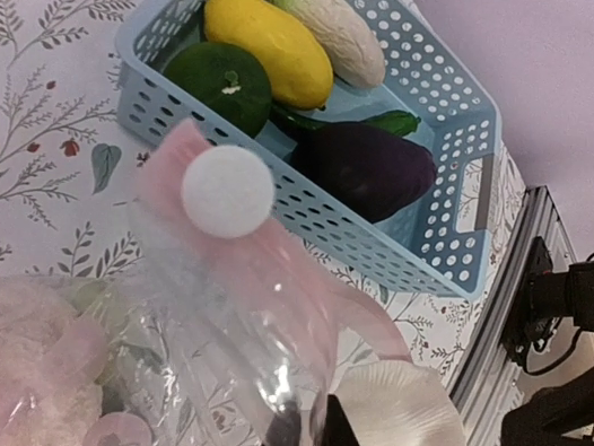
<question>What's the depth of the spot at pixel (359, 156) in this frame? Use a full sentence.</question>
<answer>The spot at pixel (359, 156) is at a depth of 24.6 centimetres.</answer>
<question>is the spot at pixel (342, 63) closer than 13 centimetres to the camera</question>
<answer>no</answer>
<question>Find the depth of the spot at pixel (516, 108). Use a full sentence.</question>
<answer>The spot at pixel (516, 108) appears at a camera distance of 51.8 centimetres.</answer>
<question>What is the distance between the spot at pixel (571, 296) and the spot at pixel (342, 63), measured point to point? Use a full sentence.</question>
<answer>A straight line from the spot at pixel (571, 296) to the spot at pixel (342, 63) would be 39.5 centimetres long.</answer>
